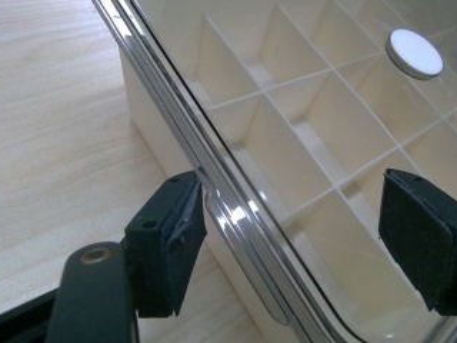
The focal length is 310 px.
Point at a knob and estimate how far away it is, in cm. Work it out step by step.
Location: (414, 52)
Edges: (388, 35), (438, 73)
Apparent size = sqrt((438 - 388)^2 + (73 - 35)^2) = 63 px
True size ≈ 3.5 cm
Depth = focal length * true size / apparent size = 310 * 3.5 / 63 = 17.2 cm
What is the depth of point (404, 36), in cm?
18.0
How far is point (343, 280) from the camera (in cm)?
17.3
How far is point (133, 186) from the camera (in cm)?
17.0
